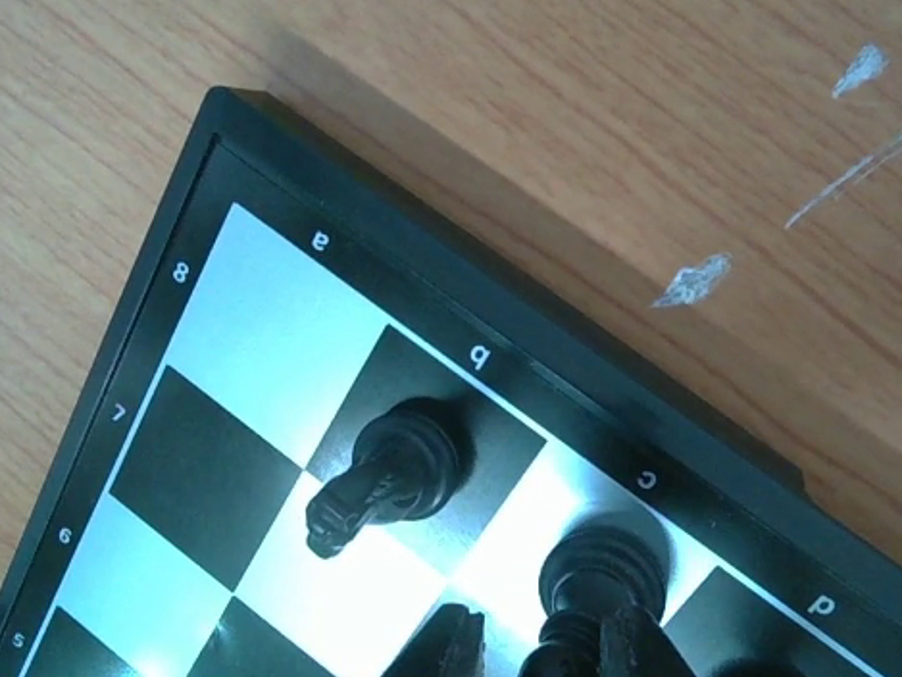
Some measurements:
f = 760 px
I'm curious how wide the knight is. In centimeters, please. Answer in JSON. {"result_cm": 1.5}
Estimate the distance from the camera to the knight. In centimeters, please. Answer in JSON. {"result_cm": 10.0}
